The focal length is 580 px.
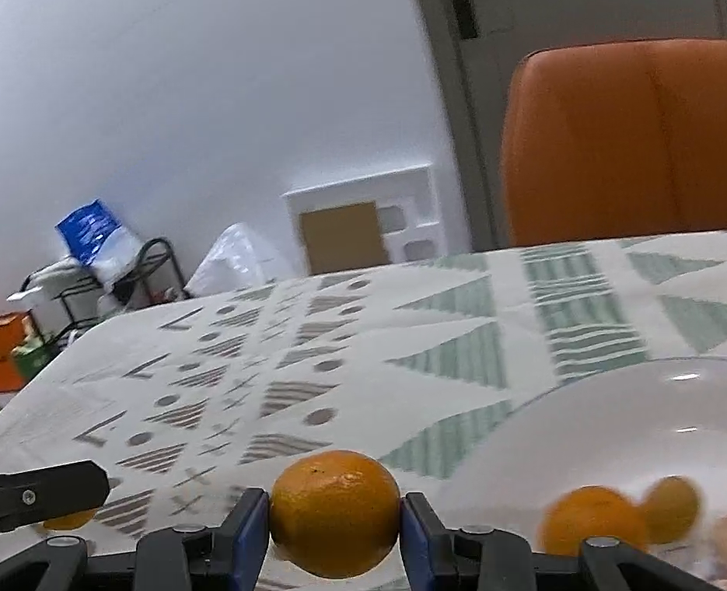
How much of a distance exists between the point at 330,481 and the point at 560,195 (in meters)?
0.575

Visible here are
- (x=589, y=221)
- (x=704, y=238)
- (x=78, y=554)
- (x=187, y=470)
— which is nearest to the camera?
(x=78, y=554)

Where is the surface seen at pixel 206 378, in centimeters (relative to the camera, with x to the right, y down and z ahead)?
(-11.4, 5.9, 40.8)

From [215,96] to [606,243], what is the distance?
150.6cm

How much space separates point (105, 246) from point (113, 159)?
30.8 cm

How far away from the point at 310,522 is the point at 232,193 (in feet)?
5.868

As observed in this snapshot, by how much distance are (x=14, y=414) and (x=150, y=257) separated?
61.60 inches

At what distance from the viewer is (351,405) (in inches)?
12.94

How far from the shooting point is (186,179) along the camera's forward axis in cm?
182.7

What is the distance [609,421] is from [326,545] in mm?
162

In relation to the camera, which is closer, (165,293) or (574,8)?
(574,8)

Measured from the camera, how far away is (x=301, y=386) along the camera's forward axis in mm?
356

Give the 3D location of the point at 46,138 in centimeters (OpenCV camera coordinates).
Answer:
(-113.9, -60.3, 184.0)

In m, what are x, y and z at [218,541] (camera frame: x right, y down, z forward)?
(-0.025, 0.043, 0.093)

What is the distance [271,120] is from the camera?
1693 mm

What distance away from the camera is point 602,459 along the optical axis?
22.3 centimetres

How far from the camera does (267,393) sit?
359 millimetres

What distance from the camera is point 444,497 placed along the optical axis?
0.203 meters

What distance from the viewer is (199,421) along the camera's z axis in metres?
0.355

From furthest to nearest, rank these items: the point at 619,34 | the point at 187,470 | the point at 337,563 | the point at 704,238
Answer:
the point at 619,34, the point at 704,238, the point at 187,470, the point at 337,563

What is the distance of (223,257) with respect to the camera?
168.4cm

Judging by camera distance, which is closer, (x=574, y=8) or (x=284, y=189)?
(x=574, y=8)

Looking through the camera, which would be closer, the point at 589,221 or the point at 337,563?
the point at 337,563
